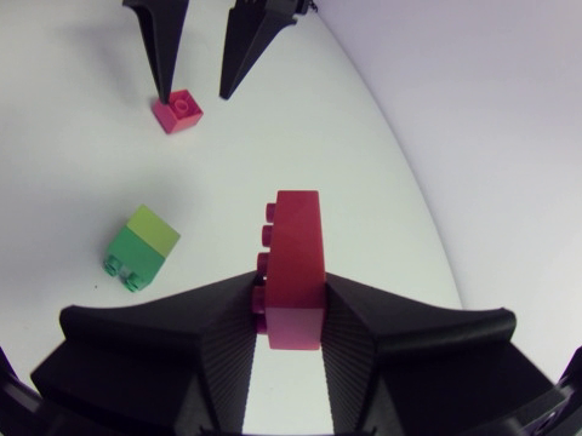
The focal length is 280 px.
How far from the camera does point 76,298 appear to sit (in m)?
0.126

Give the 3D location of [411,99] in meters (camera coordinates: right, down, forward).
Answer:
(0.328, -0.317, 0.649)

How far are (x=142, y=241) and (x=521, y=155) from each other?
72.7cm

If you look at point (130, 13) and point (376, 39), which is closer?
point (130, 13)

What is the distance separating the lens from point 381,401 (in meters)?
0.042

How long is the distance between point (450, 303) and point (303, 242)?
574 mm

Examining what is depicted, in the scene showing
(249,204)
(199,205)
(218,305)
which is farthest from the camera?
(249,204)

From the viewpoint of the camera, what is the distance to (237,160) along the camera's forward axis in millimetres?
261

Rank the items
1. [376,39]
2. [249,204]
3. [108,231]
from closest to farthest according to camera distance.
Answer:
[108,231], [249,204], [376,39]

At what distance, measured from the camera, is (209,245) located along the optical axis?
0.207 m

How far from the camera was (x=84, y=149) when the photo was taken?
6.19 inches

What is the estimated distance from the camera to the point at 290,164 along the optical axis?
0.317 meters

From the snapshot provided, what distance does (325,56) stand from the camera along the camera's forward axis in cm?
58.9

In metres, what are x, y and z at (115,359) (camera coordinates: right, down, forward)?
(-0.034, 0.028, 0.041)

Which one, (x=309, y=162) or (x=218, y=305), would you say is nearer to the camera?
(x=218, y=305)

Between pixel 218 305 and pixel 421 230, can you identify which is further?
pixel 421 230

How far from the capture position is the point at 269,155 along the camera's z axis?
0.978ft

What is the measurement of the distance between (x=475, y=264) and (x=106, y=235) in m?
0.733

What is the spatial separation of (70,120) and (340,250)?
302 millimetres

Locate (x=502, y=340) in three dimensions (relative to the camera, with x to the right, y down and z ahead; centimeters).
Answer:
(4.7, 2.9, 4.4)

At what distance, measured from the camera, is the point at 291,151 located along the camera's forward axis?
1.074ft

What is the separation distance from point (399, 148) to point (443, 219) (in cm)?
21.8

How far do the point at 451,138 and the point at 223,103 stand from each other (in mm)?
577
